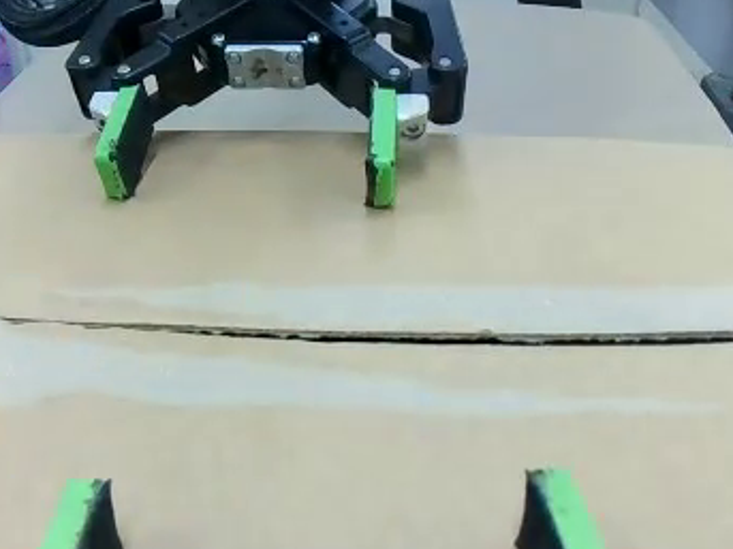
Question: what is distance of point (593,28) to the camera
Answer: 718 mm

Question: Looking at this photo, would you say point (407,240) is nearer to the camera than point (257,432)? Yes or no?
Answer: no

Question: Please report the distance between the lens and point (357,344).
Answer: 190 mm

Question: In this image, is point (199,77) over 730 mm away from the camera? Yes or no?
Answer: no

